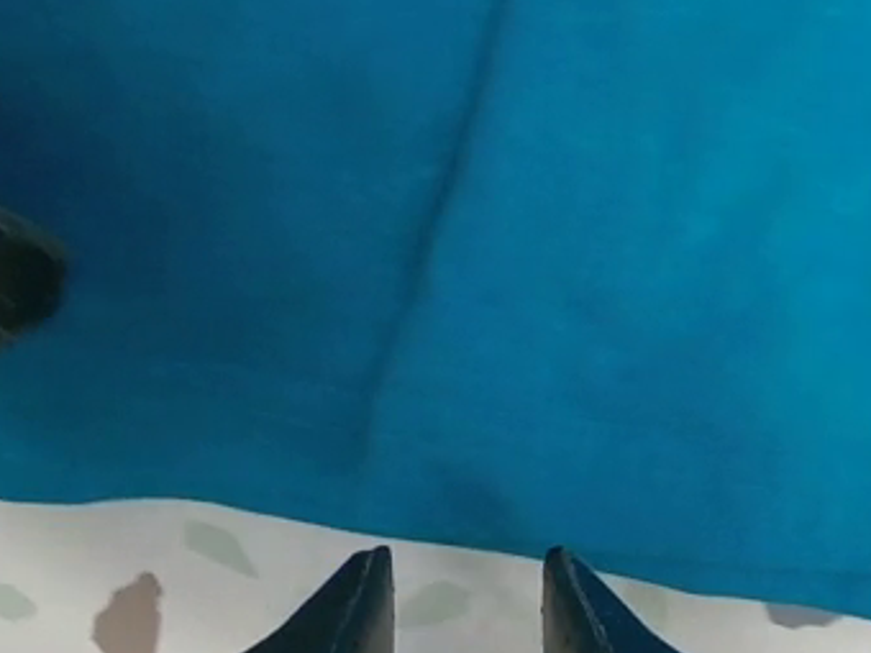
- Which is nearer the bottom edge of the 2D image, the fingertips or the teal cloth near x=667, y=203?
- the fingertips
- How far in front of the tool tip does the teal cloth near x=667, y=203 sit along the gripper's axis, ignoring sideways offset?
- roughly 52 mm
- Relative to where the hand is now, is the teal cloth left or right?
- right
